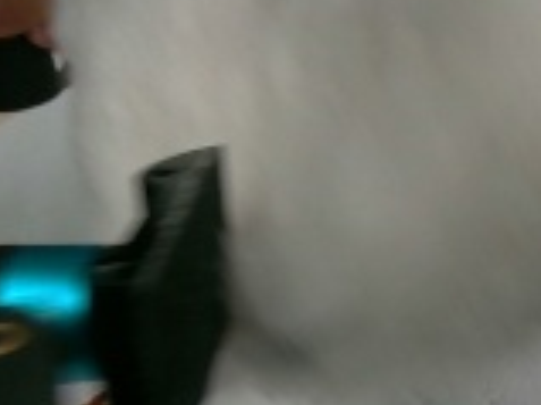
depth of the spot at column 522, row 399 The spot at column 522, row 399 sits about 0.188m away.
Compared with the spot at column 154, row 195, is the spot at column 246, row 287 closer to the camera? no
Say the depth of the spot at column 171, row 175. 0.107m or so.
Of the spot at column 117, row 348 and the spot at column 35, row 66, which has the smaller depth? It's the spot at column 117, row 348.
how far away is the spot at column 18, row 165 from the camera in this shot Roughly 0.414m.
